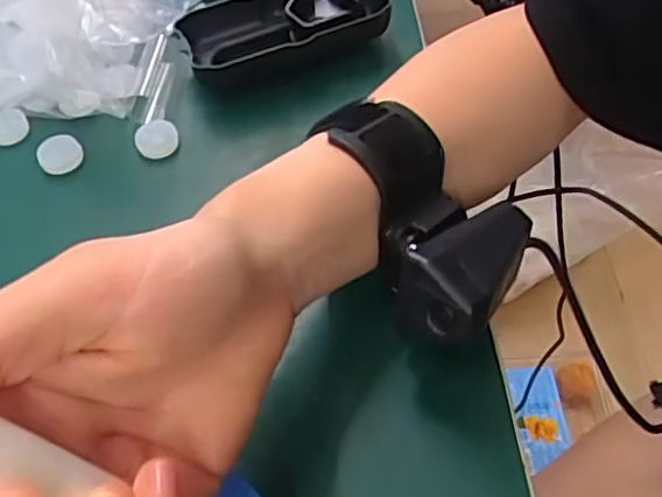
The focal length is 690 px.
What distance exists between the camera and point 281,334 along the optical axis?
0.692ft

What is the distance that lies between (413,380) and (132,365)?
12.9cm

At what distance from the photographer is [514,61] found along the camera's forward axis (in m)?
0.290

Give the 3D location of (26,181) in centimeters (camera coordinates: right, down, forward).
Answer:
(-15.0, -3.3, 33.9)

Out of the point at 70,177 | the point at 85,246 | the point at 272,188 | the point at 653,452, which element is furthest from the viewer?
the point at 653,452

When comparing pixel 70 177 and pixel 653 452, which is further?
pixel 653 452

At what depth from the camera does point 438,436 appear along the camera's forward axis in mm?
257

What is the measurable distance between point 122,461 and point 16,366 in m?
0.041

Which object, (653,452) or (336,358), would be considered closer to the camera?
(336,358)

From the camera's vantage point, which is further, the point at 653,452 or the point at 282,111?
the point at 653,452

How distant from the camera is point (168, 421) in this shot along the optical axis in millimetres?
189

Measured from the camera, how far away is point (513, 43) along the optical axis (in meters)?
0.294

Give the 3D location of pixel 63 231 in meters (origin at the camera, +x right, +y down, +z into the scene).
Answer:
(-0.130, -0.008, 0.336)

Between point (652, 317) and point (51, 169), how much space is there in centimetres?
99.3

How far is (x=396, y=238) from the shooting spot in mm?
247

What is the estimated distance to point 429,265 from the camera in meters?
0.229

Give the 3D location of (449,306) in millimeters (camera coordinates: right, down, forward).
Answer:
(39, 19, 228)

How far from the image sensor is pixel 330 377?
10.50 inches

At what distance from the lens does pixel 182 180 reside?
13.62 inches

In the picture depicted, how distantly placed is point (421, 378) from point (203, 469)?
105 millimetres

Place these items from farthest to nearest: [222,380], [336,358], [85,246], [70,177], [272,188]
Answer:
[70,177] → [336,358] → [272,188] → [222,380] → [85,246]

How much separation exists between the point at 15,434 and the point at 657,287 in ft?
3.679

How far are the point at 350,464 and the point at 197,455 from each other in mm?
76
